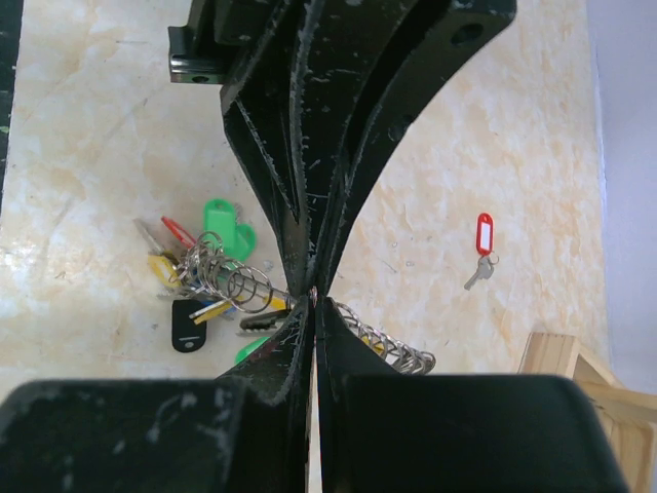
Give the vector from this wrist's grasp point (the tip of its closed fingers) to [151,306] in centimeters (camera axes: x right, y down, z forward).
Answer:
(-11.2, 1.7, 11.2)

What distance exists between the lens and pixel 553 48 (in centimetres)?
57.2

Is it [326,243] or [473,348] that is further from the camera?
[473,348]

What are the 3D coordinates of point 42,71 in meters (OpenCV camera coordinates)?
(-0.174, -0.108, 0.242)

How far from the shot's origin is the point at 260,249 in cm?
30.5

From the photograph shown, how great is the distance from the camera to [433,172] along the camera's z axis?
414 mm

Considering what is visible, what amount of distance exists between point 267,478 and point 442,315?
0.382 meters

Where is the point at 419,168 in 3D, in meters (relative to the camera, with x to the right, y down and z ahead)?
(0.091, -0.081, 0.403)

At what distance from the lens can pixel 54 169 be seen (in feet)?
0.787

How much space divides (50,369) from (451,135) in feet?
1.333

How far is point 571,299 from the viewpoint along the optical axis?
1.750 feet

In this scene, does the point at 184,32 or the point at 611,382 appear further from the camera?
the point at 611,382

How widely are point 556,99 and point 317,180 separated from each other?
578mm

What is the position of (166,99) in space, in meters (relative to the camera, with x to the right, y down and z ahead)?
(-0.113, -0.105, 0.278)

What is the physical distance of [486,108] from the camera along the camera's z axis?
472 millimetres

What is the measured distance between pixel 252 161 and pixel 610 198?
63.6 centimetres

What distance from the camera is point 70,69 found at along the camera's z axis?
0.249 metres

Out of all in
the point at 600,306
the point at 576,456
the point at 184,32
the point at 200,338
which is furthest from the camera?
the point at 600,306

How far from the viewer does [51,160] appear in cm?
24.0

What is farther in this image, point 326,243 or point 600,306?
point 600,306

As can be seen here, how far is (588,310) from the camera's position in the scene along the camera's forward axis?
0.555 metres

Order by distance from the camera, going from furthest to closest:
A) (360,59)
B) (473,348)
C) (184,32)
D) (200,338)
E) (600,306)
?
(600,306) > (473,348) > (200,338) > (184,32) > (360,59)

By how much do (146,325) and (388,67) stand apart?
8.93 inches

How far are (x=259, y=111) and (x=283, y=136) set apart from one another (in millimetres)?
12

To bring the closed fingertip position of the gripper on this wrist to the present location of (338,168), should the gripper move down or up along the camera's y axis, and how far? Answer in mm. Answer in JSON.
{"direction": "up", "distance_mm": 46}

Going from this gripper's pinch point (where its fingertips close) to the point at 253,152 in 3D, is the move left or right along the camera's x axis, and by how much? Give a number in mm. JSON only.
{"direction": "left", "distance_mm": 26}

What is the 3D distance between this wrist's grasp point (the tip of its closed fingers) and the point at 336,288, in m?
0.190
